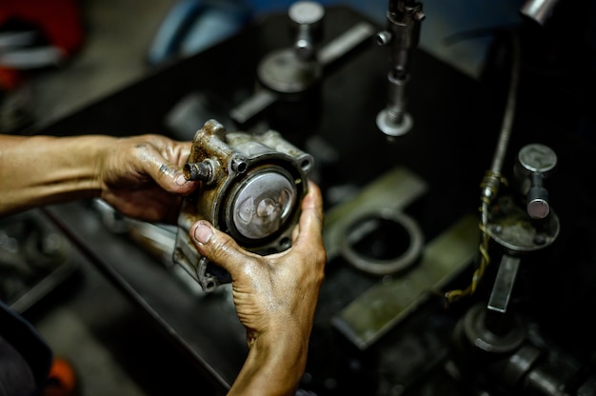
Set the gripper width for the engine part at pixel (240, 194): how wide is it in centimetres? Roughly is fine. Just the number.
12
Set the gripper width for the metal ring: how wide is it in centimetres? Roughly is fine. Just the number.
10
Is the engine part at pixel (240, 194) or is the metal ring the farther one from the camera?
metal ring
